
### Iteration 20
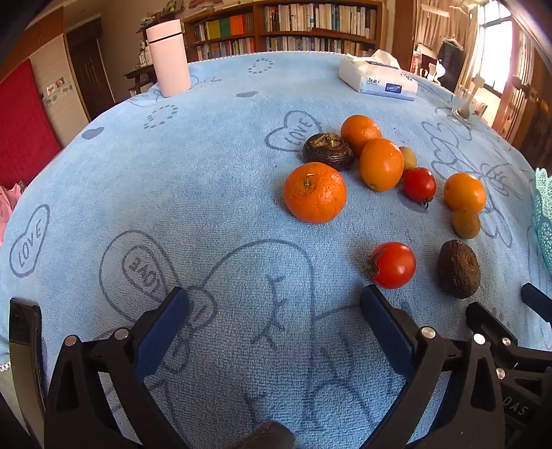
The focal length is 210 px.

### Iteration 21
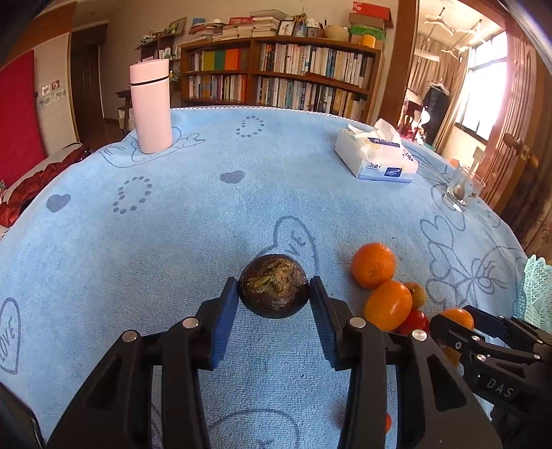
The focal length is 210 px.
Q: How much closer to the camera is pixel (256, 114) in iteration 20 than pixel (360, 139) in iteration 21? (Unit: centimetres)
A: 6 cm
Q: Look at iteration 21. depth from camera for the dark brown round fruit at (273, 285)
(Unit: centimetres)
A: approx. 11 cm
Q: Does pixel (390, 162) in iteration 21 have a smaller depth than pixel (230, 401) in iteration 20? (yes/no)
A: no
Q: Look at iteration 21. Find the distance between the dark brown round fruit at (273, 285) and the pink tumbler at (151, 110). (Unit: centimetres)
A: approx. 31 cm
